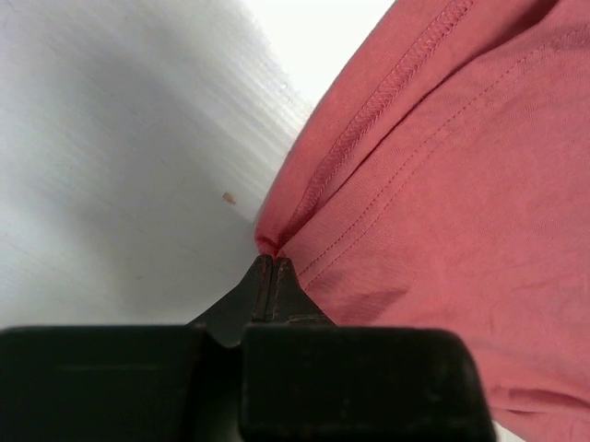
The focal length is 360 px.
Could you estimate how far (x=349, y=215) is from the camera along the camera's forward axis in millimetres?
148

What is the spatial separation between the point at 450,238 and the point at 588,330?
0.119 metres

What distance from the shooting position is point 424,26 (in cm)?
12.0

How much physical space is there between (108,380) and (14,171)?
0.128 m

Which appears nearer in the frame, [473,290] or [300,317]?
[300,317]

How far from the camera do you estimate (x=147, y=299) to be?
0.536 feet

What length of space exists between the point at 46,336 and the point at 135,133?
0.341 ft

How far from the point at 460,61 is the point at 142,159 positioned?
0.119 metres

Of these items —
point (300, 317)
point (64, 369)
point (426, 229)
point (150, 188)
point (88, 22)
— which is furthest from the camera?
point (426, 229)

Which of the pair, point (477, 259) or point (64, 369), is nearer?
point (64, 369)

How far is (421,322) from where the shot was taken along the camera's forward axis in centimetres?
18.5

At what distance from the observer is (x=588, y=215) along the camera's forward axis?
0.164 m

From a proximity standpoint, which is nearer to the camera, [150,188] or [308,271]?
[150,188]

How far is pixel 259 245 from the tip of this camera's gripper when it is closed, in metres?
0.011

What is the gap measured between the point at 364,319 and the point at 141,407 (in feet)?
0.517

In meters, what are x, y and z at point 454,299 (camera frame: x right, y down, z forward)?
(0.083, 0.038, 0.181)

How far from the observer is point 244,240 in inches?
6.04

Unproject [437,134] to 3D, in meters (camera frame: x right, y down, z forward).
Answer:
(0.057, -0.034, 0.138)

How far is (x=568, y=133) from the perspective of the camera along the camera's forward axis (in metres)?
0.143

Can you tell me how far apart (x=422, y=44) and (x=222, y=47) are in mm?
67

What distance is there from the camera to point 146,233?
0.478ft

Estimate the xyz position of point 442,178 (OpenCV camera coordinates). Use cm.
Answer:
(6.3, -1.9, 14.7)

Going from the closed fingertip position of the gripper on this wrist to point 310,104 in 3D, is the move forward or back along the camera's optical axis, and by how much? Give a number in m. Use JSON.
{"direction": "back", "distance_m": 0.022}

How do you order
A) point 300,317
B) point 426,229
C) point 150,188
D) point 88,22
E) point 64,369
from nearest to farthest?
point 64,369
point 300,317
point 88,22
point 150,188
point 426,229

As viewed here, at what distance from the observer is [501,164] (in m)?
0.148

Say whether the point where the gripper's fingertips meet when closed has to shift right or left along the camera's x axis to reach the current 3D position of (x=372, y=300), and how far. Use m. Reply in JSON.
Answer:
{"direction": "right", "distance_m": 0.045}

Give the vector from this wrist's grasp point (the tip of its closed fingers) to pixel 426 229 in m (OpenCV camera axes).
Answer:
(0.066, -0.014, 0.008)
